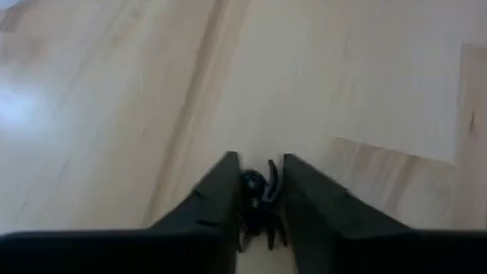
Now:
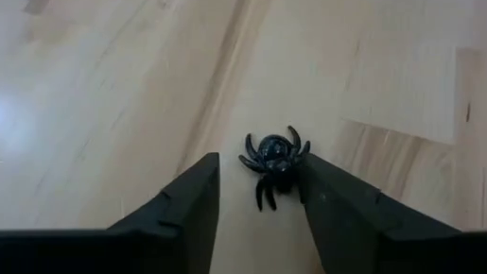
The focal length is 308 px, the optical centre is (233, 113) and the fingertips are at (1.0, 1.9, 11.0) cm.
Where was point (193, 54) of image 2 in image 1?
[168, 68]
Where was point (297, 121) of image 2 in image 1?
[280, 141]
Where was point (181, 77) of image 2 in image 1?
[155, 94]
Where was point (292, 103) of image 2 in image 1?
[272, 121]
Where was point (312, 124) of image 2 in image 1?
[297, 142]
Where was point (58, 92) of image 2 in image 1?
[34, 115]
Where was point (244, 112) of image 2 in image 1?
[223, 133]
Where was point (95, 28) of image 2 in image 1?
[69, 45]
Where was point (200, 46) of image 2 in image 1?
[175, 59]
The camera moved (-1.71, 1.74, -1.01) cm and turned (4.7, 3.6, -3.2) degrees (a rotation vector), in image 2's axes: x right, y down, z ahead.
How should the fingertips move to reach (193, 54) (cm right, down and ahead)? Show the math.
Same point in image 1: (168, 68)
Lens distortion: small
Without the rotation = (168, 68) rotated by (-4.7, -3.6, 3.2) degrees = (150, 89)
Shift in x = 150 - 193 = -43 px
Pixels from centre = 150 - 233 = -83 px
Depth = (focal length × move right - pixels from centre × move ahead) / shift = (308 × (-1.71) - (-83) × (-1.01)) / (-43) = (-526.68 - 83.83) / (-43) = -610.51 / (-43) = 14.2 cm
Right of the camera = (x - centre x) × depth / focal length = (193 - 233) × 14.2 / 308 = -1.8 cm
Down from the camera = (y - centre y) × depth / focal length = (54 - 113) × 14.2 / 308 = -2.7 cm
From the fingertips = (right, down, depth) - fingertips = (-1.8, -2.7, 14.2) - (1.0, 1.9, 11.0) = (-2.8, -4.6, 3.2) cm
Between the fingers? no
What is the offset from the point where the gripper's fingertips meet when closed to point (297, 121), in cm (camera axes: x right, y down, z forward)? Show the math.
Same point in image 1: (280, 141)
Lens distortion: small
Without the rotation = (280, 141) rotated by (-4.7, -3.6, 3.2) degrees = (258, 168)
Shift in y = 168 - 121 = 47 px
Pixels from centre = 168 - 113 = 55 px
Depth = (focal length × move down - pixels from centre × move ahead) / shift = (308 × 1.74 - 55 × (-1.01)) / 47 = (535.92 - (-55.55)) / 47 = 591.47 / 47 = 12.6 cm
Right of the camera = (x - centre x) × depth / focal length = (297 - 233) × 12.6 / 308 = 2.6 cm
Down from the camera = (y - centre y) × depth / focal length = (121 - 113) × 12.6 / 308 = 0.3 cm
From the fingertips = (right, down, depth) - fingertips = (2.6, 0.3, 12.6) - (1.0, 1.9, 11.0) = (1.6, -1.6, 1.6) cm
Between the fingers? no
